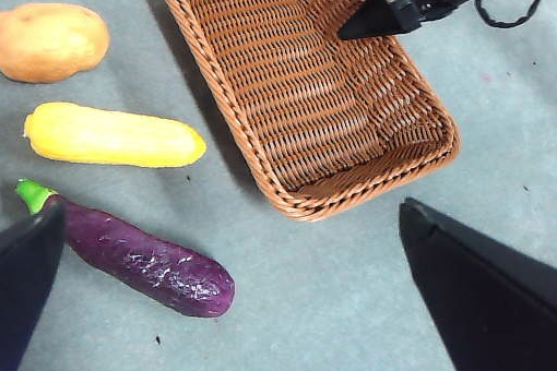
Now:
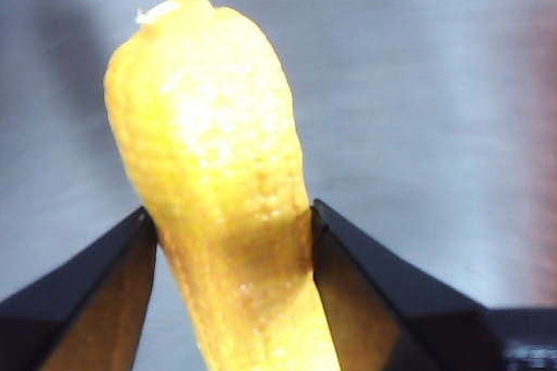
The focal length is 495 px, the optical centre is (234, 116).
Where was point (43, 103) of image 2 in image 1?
[144, 62]
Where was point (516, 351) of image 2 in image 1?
on the gripper
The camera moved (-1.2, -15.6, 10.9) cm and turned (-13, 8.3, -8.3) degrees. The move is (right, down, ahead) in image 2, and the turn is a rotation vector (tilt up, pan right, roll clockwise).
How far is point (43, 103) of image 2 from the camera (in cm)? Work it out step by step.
Match in image 1: (144, 62)
Lens distortion: small
Corrected for the turn = (144, 62) rotated by (13, -8.3, 8.3) degrees = (78, -80)
Parallax in y = -80 − 103 = -183 px
Pixels from centre = -80 − 116 = -196 px
Depth = (focal length × move down − pixels from centre × move ahead) ÷ parallax = (495 × (-15.6) − (-196) × 10.9) ÷ (-183) = (-7722 − (-2136.4)) ÷ (-183) = -5585.6 ÷ (-183) = 30.5 cm
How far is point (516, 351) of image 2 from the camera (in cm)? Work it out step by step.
Match in image 1: it moves with the camera, so can't triangulate
Depth by eye ≈ 8.7 cm
